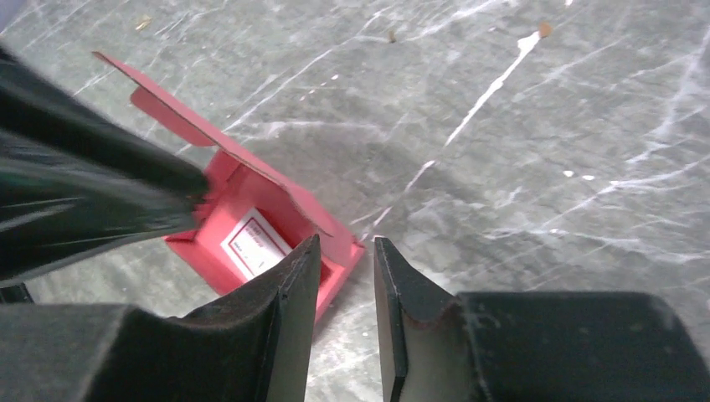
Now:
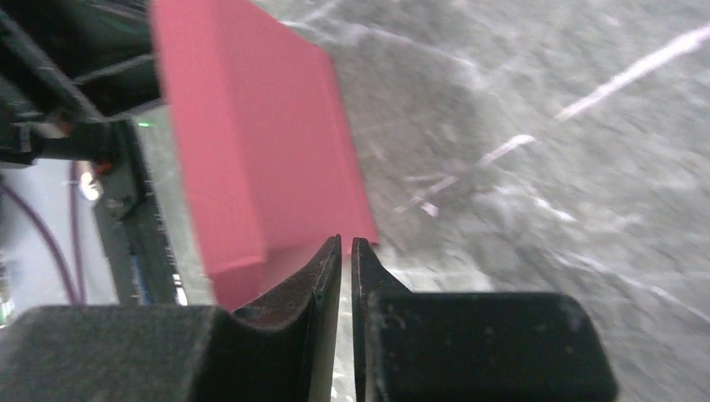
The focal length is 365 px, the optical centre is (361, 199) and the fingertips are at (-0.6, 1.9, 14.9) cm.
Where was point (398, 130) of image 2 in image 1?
[332, 188]
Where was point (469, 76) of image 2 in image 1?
[376, 134]
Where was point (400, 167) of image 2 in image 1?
[343, 216]
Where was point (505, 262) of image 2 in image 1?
[451, 256]
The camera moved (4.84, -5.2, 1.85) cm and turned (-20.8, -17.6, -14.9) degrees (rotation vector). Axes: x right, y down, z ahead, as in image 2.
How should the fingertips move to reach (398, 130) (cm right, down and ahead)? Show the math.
In image 1: (332, 188)
Lens distortion: small
Corrected for the turn = (332, 188) rotated by (20.8, 17.6, 14.9) degrees = (471, 54)
Disparity in y = 54 - 130 = -76 px
Pixels from centre = 54 - 199 = -145 px
Depth = (focal length * move down - pixels from centre * move ahead) / disparity = (365 * (-5.2) - (-145) * 1.85) / (-76) = (-1898 - (-268.25)) / (-76) = -1629.75 / (-76) = 21.4 cm
Right of the camera = (x - centre x) * depth / focal length = (398 - 361) * 21.4 / 365 = 2.2 cm
Down from the camera = (y - centre y) * depth / focal length = (130 - 199) * 21.4 / 365 = -4.0 cm
From the fingertips = (right, down, depth) - fingertips = (2.2, -4.0, 21.4) - (-0.6, 1.9, 14.9) = (2.8, -5.9, 6.5) cm
Would the fingertips close on that exact spot? no
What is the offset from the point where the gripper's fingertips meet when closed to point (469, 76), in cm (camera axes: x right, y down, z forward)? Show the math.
In image 1: (376, 134)
Lens distortion: small
Corrected for the turn = (376, 134) rotated by (20.8, 17.6, 14.9) degrees = (546, -6)
Disparity in y = -6 - 76 = -82 px
Pixels from centre = -6 - 199 = -205 px
Depth = (focal length * move down - pixels from centre * move ahead) / disparity = (365 * (-5.2) - (-205) * 1.85) / (-82) = (-1898 - (-379.25)) / (-82) = -1518.75 / (-82) = 18.5 cm
Right of the camera = (x - centre x) * depth / focal length = (469 - 361) * 18.5 / 365 = 5.5 cm
Down from the camera = (y - centre y) * depth / focal length = (76 - 199) * 18.5 / 365 = -6.2 cm
From the fingertips = (right, down, depth) - fingertips = (5.5, -6.2, 18.5) - (-0.6, 1.9, 14.9) = (6.1, -8.1, 3.6) cm
Would the fingertips close on that exact spot? no
